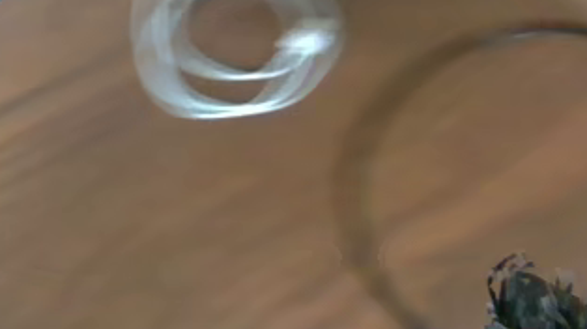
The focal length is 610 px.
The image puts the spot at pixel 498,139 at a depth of 374 millimetres.
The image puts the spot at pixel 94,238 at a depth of 381 millimetres.
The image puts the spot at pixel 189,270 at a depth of 370 millimetres.
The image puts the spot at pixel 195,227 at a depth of 376 millimetres.
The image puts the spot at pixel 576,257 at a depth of 353 millimetres.
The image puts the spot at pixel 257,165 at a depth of 384 millimetres.
